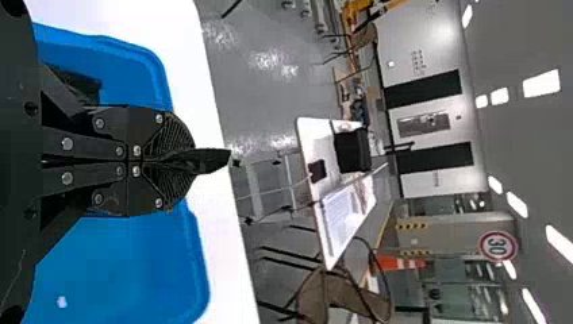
pixel <461, 92> depth value - 7.92 meters
the round red-rimmed sign seen at <497, 246> camera depth - 4.18 meters
pixel <485, 290> depth value - 8.67 meters
pixel <442, 278> depth estimate - 9.00 meters
pixel <196, 236> camera range - 0.36 meters
camera-to-pixel <211, 22> distance - 1.97 meters
